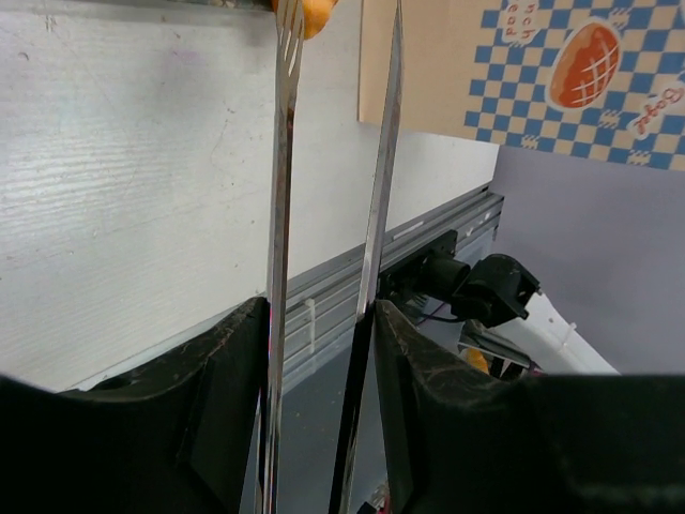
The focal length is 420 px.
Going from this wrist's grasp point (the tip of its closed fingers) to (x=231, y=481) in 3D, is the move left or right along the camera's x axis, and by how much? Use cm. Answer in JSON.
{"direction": "left", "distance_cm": 2.1}

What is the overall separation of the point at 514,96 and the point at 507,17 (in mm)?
54

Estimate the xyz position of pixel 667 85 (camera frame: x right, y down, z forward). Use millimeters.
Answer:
(203, -107, 254)

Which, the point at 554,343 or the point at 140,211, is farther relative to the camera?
the point at 554,343

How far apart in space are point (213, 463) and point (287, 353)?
1.145ft

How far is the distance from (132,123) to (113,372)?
6.47 inches

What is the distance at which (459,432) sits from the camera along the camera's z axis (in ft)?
0.163

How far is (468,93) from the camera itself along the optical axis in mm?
330

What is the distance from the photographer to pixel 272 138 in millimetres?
325

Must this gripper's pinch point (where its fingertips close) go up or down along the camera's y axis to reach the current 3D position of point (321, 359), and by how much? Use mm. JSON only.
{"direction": "down", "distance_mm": 97}

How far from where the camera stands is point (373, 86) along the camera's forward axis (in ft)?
1.230

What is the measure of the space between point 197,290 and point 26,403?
286 mm

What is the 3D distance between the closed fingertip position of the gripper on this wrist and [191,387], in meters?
0.075

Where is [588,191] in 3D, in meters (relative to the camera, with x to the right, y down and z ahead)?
(0.421, -0.116, 0.691)

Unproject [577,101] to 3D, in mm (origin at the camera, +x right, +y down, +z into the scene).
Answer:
(168, -111, 288)

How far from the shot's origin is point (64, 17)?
201 mm

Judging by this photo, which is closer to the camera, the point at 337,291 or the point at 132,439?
the point at 132,439

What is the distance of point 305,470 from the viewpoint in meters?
0.546

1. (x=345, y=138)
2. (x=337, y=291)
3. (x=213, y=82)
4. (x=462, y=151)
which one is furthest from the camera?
(x=462, y=151)

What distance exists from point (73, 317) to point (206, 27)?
7.64 inches

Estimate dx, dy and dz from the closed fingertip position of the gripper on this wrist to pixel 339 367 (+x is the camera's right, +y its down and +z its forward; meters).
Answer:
(0.012, 0.118, 0.382)

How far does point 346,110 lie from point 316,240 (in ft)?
0.403

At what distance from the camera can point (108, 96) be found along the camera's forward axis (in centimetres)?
22.7

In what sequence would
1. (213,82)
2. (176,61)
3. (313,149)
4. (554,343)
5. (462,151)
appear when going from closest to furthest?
(176,61) < (213,82) < (313,149) < (554,343) < (462,151)

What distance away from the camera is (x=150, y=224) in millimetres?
270

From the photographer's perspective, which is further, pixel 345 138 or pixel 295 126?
pixel 345 138

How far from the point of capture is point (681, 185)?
610 millimetres
